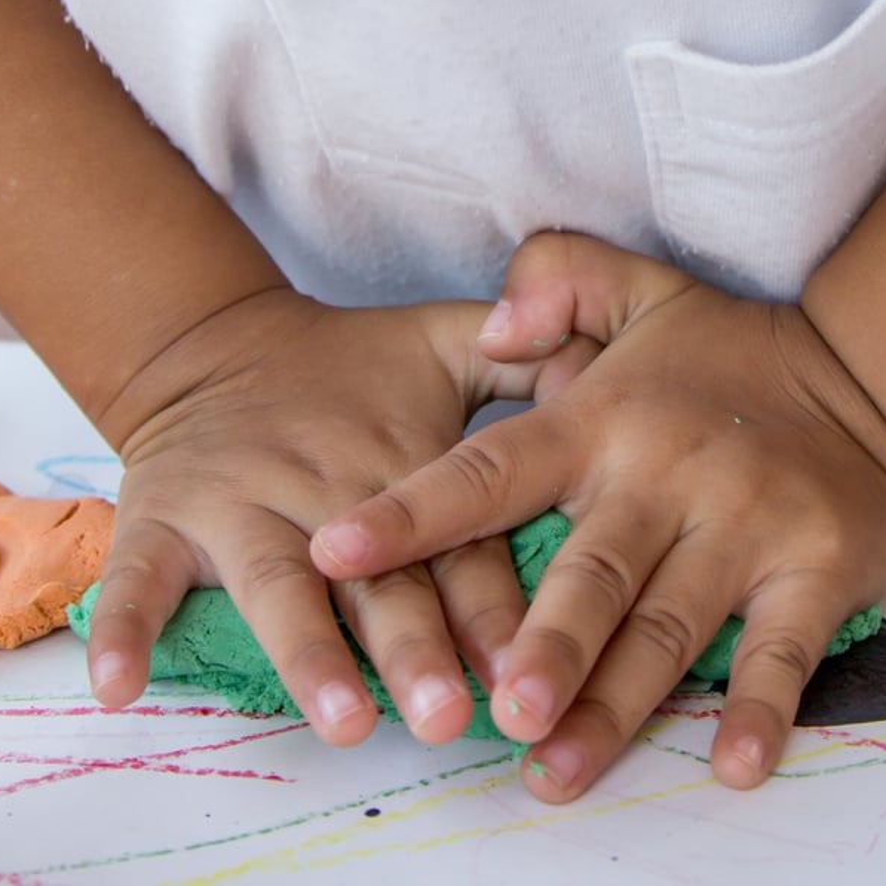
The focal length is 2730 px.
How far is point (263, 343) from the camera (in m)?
0.59
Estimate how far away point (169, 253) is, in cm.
60.1
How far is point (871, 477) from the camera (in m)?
0.56
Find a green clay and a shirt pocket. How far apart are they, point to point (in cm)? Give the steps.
Green clay: at (260, 684), depth ≈ 52.4 cm
Shirt pocket: at (811, 110), depth ≈ 56.5 cm
Offset in the image plane ≈ 15.8 cm
Depth offset = 56.5 - 52.4 = 4.1 cm
Distance = √(offset in the image plane² + depth offset²) = √(15.8² + 4.1²) = 16.3 cm
